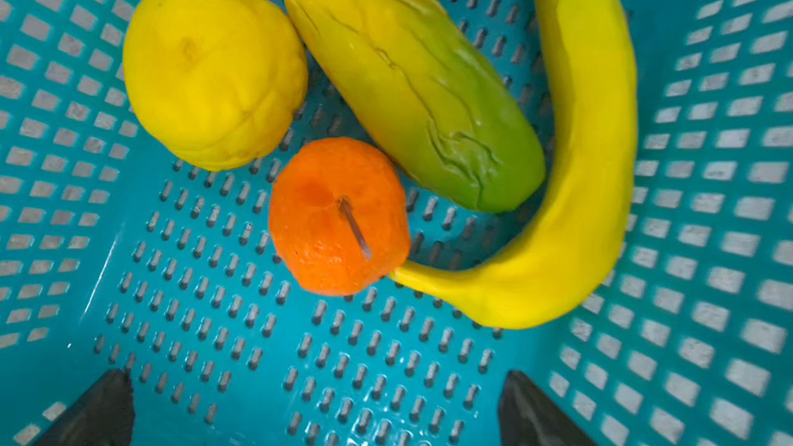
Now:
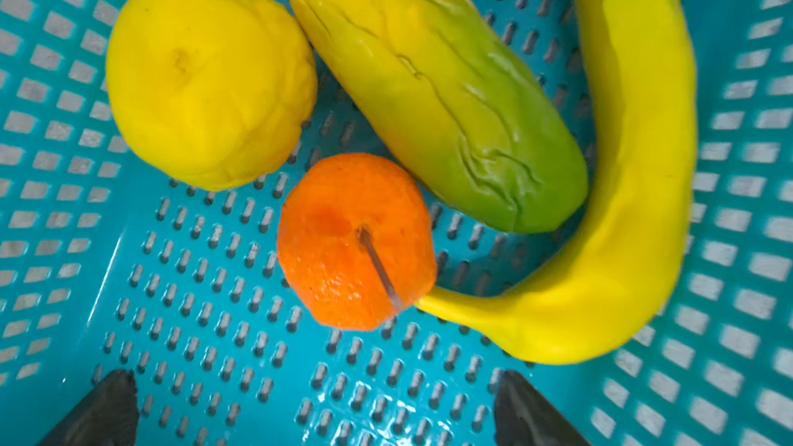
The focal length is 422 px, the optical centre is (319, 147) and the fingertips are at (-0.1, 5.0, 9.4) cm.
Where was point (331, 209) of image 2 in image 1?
[316, 181]
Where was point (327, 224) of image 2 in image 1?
[311, 195]
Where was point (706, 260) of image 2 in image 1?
[645, 235]
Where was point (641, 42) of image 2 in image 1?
[587, 43]
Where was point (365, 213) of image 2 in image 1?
[346, 186]
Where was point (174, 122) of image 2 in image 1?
[180, 99]
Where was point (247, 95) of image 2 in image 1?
[244, 78]
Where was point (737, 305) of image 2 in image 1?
[668, 270]
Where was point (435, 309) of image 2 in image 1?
[410, 281]
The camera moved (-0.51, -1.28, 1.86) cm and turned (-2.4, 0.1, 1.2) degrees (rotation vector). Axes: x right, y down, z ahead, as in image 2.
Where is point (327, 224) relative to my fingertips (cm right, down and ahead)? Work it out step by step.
Match in image 1: (311, 195)
Lens distortion: small
Without the rotation = (311, 195) rotated by (2.4, -0.1, -1.2) degrees = (311, 177)
Shift in y = 177 − 224 = -47 px
Pixels from centre = 177 − 147 = 30 px
Depth = (focal length × move down − pixels from centre × move ahead) ÷ shift = (422 × (-1.28) − 30 × 1.86) ÷ (-47) = (-540.16 − 55.8) ÷ (-47) = -595.96 ÷ (-47) = 12.7 cm
Right of the camera = (x − centre x) × depth ÷ focal length = (327 − 319) × 12.7 ÷ 422 = 0.2 cm
Down from the camera = (y − centre y) × depth ÷ focal length = (224 − 147) × 12.7 ÷ 422 = 2.3 cm
Offset = (right, down, depth) − fingertips = (0.2, 2.3, 12.7) − (-0.1, 5.0, 9.4) = (0.3, -2.7, 3.3) cm
Between the fingers? no
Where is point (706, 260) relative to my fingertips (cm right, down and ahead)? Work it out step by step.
Match in image 1: (645, 235)
Lens distortion: small
Without the rotation = (645, 235) rotated by (2.4, -0.1, -1.2) degrees = (643, 210)
Shift in x = 643 − 706 = -63 px
Pixels from centre = 643 − 319 = 324 px
Depth = (focal length × move right − pixels from centre × move ahead) ÷ shift = (422 × (-0.51) − 324 × 1.86) ÷ (-63) = (-215.22 − 602.64) ÷ (-63) = -817.86 ÷ (-63) = 13.0 cm
Right of the camera ≈ 12.0 cm
Down from the camera ≈ 3.2 cm
Offset = (right, down, depth) − fingertips = (12.0, 3.2, 13.0) − (-0.1, 5.0, 9.4) = (12.1, -1.8, 3.6) cm
Between the fingers? no
